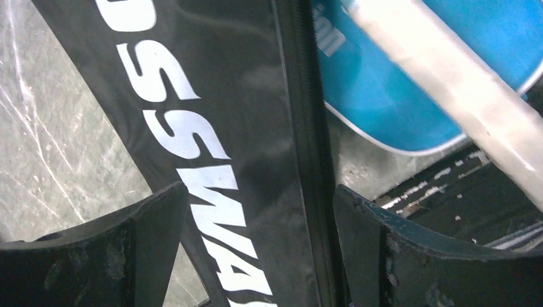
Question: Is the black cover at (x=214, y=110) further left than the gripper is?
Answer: yep

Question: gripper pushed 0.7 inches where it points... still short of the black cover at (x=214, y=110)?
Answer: yep

